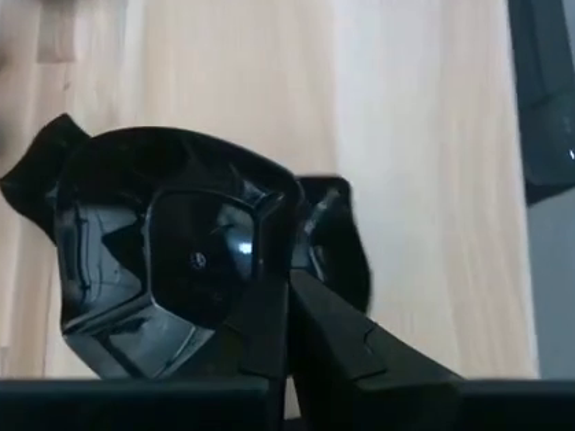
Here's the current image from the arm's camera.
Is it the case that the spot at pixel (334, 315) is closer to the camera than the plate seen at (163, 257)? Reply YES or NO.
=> YES.
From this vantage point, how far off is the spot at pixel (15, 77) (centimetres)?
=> The depth is 39.9 centimetres.
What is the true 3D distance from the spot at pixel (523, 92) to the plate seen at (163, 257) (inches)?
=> Roughly 30.8 inches.
